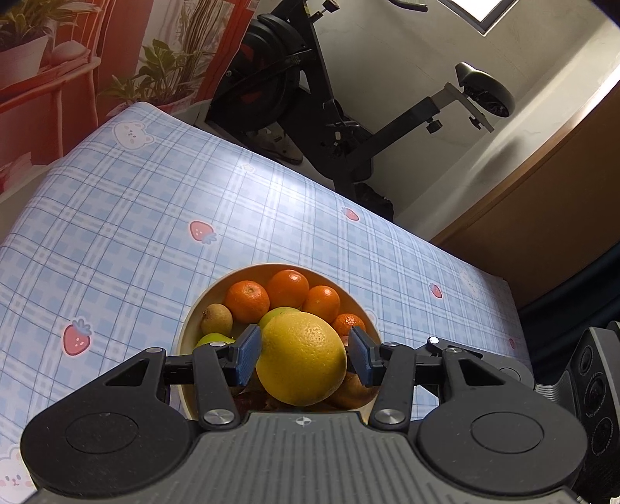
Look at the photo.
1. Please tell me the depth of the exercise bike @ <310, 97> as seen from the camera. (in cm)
88.0 centimetres
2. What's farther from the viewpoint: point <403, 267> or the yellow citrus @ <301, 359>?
point <403, 267>
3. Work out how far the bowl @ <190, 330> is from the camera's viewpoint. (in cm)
18.9 centimetres
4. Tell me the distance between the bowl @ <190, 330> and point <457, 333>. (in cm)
37.3 centimetres
